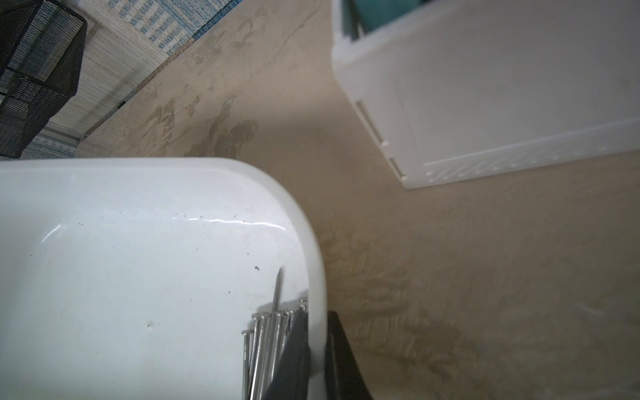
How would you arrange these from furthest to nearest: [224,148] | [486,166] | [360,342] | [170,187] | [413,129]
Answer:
1. [224,148]
2. [170,187]
3. [360,342]
4. [486,166]
5. [413,129]

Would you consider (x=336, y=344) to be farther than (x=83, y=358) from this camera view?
No

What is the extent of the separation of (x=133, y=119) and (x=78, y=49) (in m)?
0.103

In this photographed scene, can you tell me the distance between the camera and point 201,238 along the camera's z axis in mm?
157

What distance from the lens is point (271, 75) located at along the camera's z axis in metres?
0.214

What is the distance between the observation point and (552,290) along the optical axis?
3.42 inches

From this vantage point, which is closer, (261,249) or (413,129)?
(413,129)

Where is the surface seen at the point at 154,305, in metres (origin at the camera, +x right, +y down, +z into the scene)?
(-0.115, 0.071, 0.159)

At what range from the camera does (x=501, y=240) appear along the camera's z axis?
98 millimetres

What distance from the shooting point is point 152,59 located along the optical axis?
40.8 cm

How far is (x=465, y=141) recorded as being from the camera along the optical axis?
7.9 cm

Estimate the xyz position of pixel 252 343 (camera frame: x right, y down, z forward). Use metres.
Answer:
(-0.038, 0.082, 0.136)

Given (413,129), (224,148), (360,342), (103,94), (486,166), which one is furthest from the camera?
(103,94)

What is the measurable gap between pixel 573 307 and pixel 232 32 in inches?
14.11

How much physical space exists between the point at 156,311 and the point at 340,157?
16.3cm

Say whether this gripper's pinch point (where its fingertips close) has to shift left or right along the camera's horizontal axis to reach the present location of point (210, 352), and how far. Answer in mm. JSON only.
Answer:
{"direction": "left", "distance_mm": 67}

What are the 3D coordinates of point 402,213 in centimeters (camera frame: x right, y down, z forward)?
(4.7, 0.8, 12.3)

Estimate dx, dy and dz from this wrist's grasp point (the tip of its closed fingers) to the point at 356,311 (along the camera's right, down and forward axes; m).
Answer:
(0.021, 0.007, 0.028)

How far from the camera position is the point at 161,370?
146mm

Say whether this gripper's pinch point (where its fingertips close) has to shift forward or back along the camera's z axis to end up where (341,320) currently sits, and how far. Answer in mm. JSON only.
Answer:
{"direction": "forward", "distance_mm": 31}

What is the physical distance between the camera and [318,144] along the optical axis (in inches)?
6.47

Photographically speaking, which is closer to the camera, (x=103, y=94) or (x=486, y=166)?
(x=486, y=166)

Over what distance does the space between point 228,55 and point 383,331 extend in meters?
0.303

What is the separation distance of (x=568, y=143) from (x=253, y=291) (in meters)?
0.163

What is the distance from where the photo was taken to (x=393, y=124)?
0.228ft

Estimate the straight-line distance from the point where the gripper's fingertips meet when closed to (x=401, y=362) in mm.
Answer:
47

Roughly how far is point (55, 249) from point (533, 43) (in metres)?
0.292
